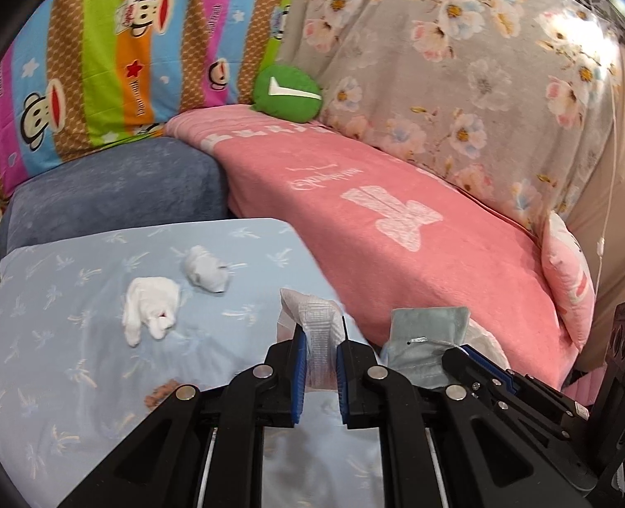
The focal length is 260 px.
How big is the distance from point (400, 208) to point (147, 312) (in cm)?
58.5

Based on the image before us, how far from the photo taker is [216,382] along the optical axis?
9.68 inches

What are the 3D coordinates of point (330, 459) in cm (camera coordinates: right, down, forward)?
(1.6, 21.7, 20.4)

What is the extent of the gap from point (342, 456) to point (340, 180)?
0.605 m

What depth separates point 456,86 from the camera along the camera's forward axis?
0.693 m

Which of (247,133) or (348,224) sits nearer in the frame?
(348,224)

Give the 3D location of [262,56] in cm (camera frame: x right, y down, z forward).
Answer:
(-25.0, -94.2, 92.5)

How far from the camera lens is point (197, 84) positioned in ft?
2.568

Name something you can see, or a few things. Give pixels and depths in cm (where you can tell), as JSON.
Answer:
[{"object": "crumpled white wad", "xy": [203, 270], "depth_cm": 31.7}, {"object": "blue cushion", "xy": [111, 190], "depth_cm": 48.3}, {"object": "white glove-like cloth", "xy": [149, 310], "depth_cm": 26.5}, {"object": "light blue sheet", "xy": [69, 339]}, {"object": "pink-and-white mesh wrapper", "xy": [313, 319]}, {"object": "pink blanket", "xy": [380, 202], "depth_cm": 60.4}]

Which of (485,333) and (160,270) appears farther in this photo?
(485,333)

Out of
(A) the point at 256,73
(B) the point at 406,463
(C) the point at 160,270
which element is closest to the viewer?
(B) the point at 406,463

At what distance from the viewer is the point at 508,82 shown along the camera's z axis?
55.2cm

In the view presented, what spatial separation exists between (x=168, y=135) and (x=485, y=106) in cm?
122.3

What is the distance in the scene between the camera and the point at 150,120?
2.400ft

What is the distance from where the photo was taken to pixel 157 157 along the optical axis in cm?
66.3

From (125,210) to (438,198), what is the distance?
921 mm

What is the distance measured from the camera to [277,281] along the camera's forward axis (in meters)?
0.391

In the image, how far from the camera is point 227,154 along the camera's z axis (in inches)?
26.57
